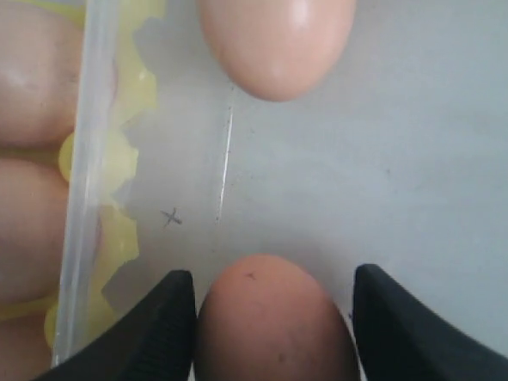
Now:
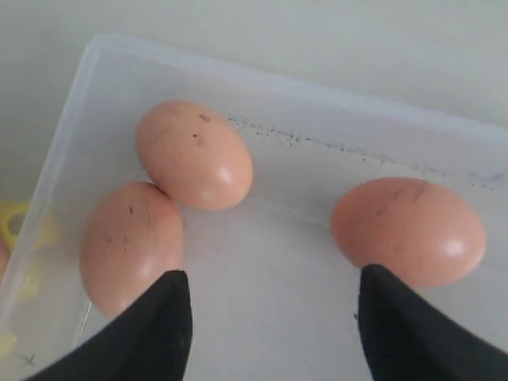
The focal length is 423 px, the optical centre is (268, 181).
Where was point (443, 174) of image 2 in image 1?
out of view
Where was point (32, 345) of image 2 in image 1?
[168, 199]
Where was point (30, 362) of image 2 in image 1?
[173, 218]
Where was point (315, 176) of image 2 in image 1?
out of view
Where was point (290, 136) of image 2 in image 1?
out of view
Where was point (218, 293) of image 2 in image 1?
[419, 61]
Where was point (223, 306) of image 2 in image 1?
[432, 78]
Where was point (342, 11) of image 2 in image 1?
out of view
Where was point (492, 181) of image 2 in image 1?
out of view
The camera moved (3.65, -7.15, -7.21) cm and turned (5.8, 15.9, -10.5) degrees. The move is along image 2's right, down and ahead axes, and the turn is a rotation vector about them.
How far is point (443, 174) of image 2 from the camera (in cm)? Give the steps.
Match in image 1: out of view, so can't triangulate
Estimated depth ≈ 20.1 cm
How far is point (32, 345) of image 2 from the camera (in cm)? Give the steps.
Match in image 1: (168, 199)
Lens distortion: small
With the camera's turn undone = (168, 199) rotated by (-5.8, -15.9, 10.5) degrees = (25, 214)
Shift in y = 214 - 345 = -131 px
Pixels from centre = 214 - 181 = 33 px
Depth = (focal length × move down - pixels from centre × move ahead) / shift = (423 × (-7.15) - 33 × (-7.21)) / (-131) = (-3024.45 - (-237.93)) / (-131) = -2786.52 / (-131) = 21.3 cm
